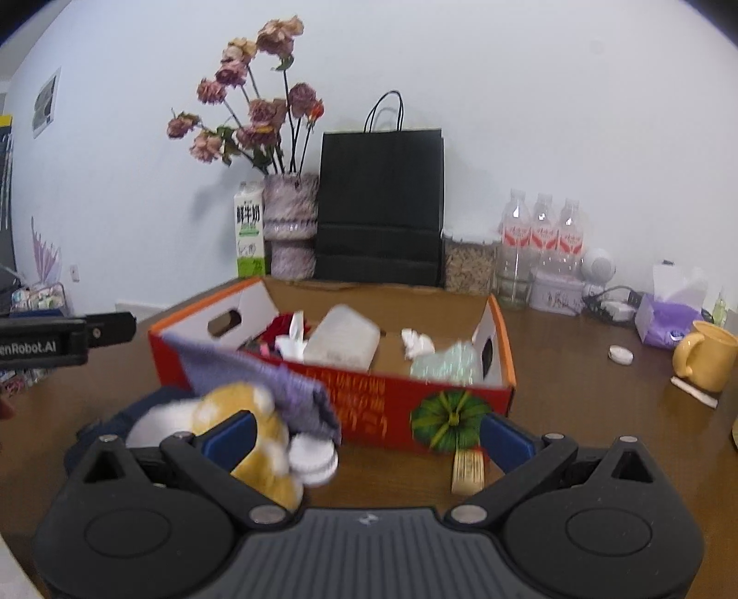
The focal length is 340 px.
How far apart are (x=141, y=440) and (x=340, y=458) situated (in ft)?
0.481

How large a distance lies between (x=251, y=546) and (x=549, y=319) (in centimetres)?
61.7

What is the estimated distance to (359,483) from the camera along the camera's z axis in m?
0.228

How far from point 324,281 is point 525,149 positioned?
532 millimetres

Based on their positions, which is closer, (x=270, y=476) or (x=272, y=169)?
(x=270, y=476)

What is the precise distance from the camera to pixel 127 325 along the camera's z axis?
0.557ft

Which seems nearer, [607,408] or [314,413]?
[314,413]

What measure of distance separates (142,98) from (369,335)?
47.59 inches

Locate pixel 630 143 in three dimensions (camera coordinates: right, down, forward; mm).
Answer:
(586, -428, 516)

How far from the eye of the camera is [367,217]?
65.7 cm

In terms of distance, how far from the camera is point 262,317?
0.465 metres

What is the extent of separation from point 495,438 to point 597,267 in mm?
668

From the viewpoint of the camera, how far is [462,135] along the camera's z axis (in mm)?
636

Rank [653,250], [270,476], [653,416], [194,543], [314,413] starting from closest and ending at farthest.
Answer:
[194,543], [270,476], [314,413], [653,416], [653,250]

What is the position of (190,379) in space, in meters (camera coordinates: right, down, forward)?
(-0.155, 0.041, 0.266)

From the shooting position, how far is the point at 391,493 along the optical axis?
219 millimetres

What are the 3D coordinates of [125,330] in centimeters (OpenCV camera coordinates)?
(-14.8, -0.1, 16.9)

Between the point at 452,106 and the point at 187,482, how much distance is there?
2.595ft

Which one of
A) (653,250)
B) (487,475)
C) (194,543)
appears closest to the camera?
(194,543)

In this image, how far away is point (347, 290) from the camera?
0.462 metres

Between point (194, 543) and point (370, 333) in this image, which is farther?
point (370, 333)

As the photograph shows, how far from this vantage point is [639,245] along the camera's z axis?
0.596 m

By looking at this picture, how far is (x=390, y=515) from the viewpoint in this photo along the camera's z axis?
5.7 cm
